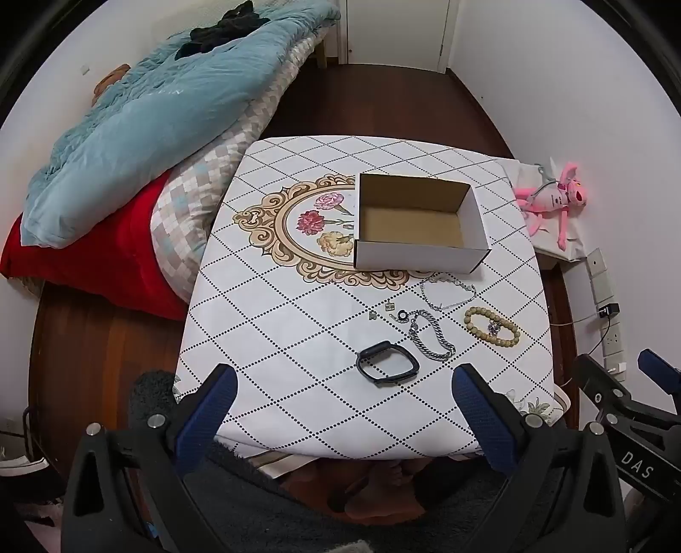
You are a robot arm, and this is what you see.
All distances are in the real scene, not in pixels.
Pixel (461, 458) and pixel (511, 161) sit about 1.02 metres from each other.
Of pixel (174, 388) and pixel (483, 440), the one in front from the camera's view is pixel (483, 440).
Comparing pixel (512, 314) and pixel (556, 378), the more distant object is pixel (556, 378).
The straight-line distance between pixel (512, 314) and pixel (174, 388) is 0.51 metres.
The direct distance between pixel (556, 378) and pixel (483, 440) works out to 0.98 metres.
